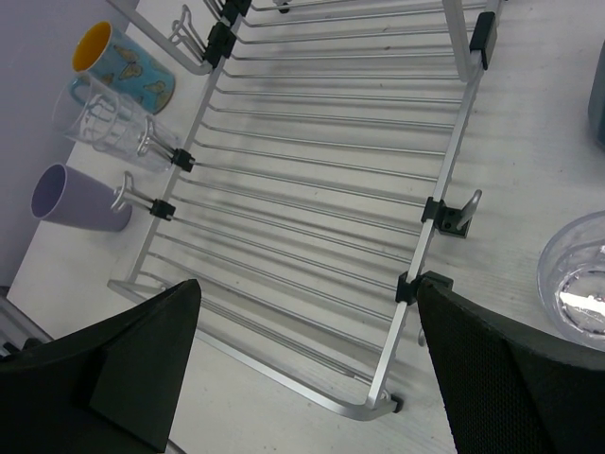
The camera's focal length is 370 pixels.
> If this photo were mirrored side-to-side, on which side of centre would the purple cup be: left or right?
right
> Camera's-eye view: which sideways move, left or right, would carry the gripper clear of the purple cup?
right
